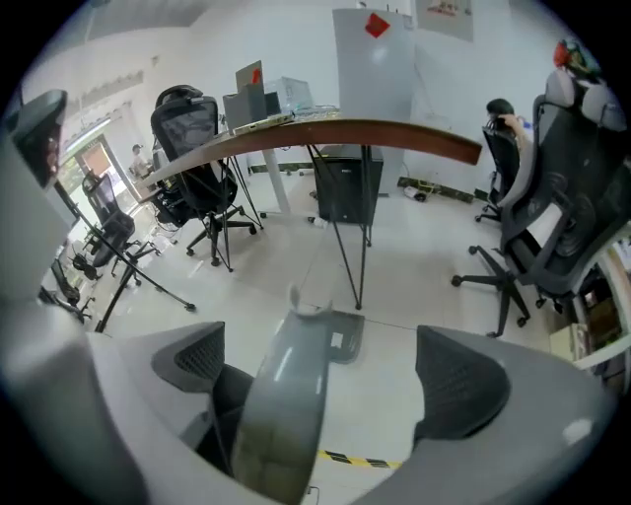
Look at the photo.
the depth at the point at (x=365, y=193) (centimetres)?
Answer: 38.5 centimetres.
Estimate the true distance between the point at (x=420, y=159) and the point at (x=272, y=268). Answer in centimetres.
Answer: 173.9 centimetres.
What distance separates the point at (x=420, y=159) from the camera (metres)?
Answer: 1.188 metres.
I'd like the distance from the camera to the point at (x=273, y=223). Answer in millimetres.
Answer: 1263 millimetres.
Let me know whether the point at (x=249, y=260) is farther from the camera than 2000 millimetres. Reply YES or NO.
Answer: NO.
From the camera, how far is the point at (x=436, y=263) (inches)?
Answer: 33.3 inches.
